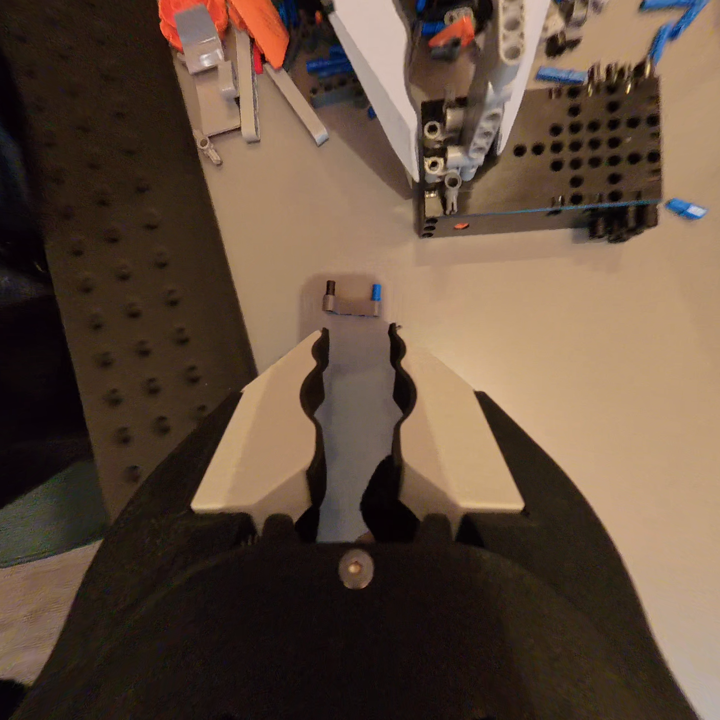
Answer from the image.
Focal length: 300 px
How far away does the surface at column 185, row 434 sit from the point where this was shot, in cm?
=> about 16.1 cm
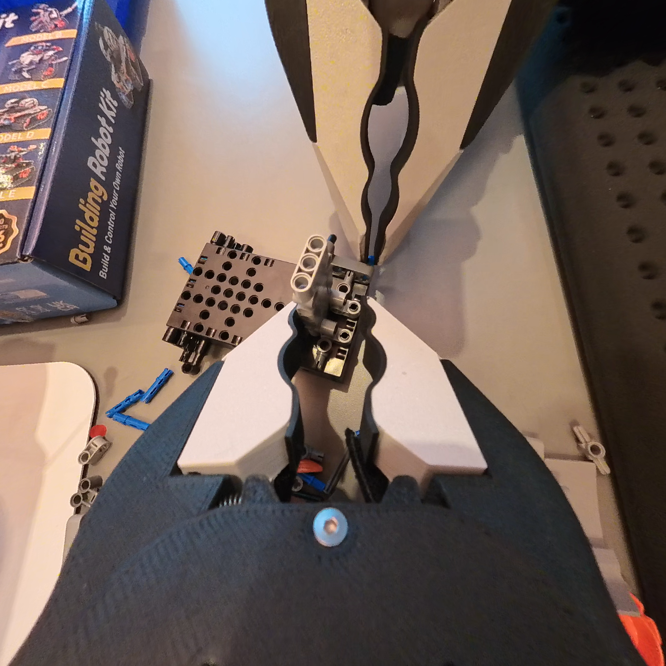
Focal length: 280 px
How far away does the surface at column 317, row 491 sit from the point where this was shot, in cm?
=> about 15.0 cm
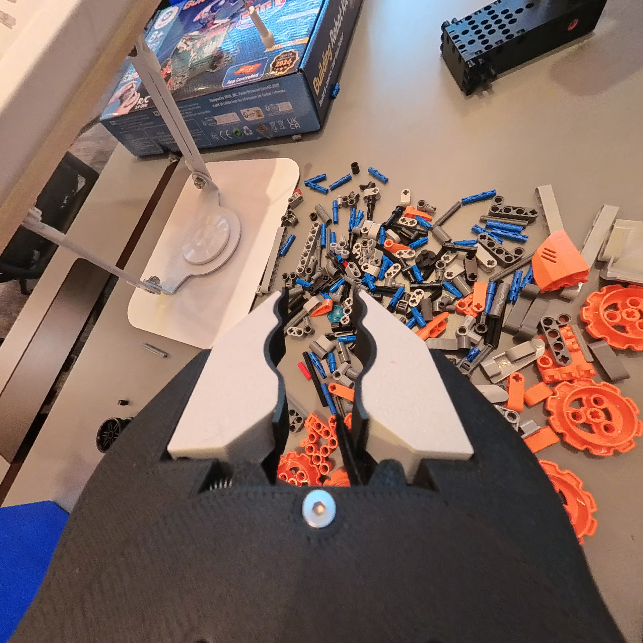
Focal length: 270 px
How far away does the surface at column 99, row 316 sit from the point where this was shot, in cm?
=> about 33.3 cm
